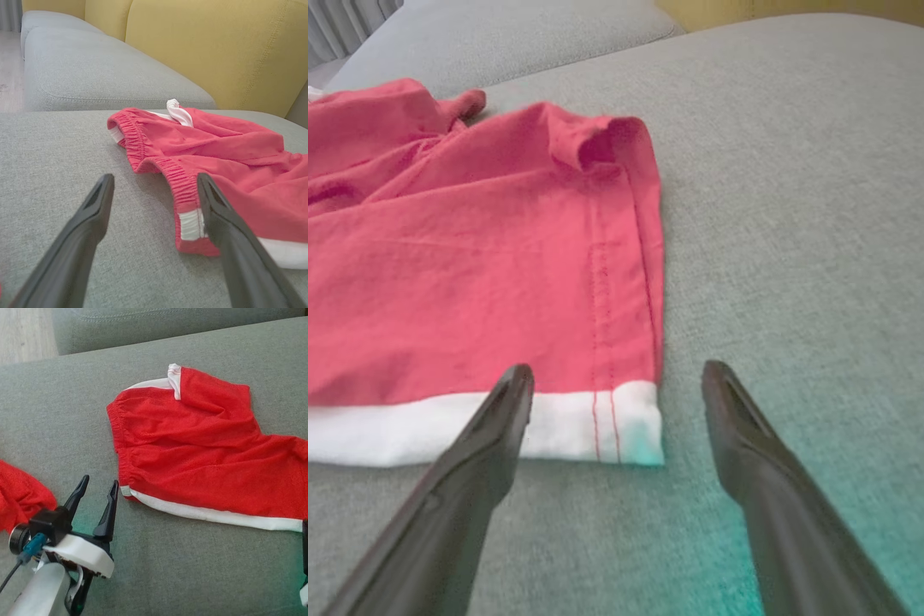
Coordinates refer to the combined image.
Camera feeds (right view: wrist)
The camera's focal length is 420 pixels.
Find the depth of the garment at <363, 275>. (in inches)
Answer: That's 6.0 in.
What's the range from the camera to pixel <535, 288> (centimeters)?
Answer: Its depth is about 14.7 cm.
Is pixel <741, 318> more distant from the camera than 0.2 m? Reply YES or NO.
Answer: NO
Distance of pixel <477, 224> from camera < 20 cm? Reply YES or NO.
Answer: YES
